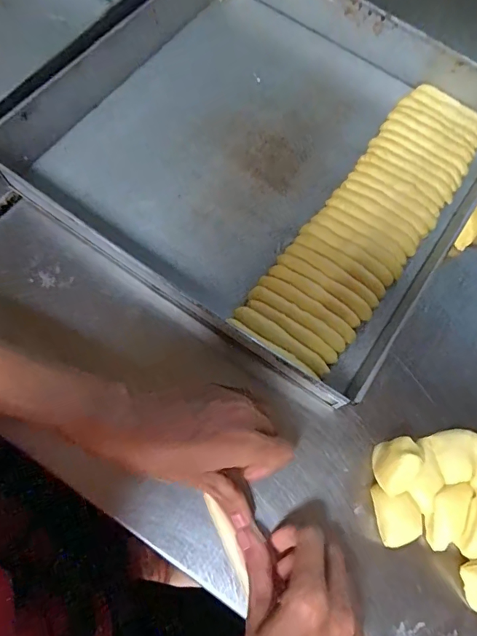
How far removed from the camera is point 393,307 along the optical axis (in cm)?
41.6

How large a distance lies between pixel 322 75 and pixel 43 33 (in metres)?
0.443

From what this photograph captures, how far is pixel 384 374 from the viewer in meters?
0.400

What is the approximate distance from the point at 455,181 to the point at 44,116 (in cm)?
43.9

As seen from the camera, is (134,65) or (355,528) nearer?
(355,528)

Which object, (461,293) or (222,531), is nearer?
(222,531)

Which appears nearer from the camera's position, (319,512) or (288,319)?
(319,512)

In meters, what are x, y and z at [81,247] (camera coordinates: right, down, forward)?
(-0.152, -0.069, 0.424)

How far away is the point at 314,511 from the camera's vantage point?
1.166 feet

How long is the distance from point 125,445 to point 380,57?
53.3cm

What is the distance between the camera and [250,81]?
1.689 ft

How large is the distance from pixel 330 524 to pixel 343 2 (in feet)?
1.888

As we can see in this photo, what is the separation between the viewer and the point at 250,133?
49.3 cm

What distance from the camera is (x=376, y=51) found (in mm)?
516

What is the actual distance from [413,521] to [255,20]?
58.8 centimetres

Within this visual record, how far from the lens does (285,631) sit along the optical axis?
0.866 feet

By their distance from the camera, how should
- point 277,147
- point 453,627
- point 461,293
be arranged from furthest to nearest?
point 277,147, point 461,293, point 453,627

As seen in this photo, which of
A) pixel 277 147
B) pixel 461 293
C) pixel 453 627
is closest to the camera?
pixel 453 627

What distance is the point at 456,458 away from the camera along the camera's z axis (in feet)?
1.161

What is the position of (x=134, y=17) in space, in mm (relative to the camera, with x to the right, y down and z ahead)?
(-110, -321, 464)

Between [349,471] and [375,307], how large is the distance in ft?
0.520

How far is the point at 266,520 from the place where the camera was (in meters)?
0.352

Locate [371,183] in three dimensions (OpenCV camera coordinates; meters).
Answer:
(0.145, -0.146, 0.452)
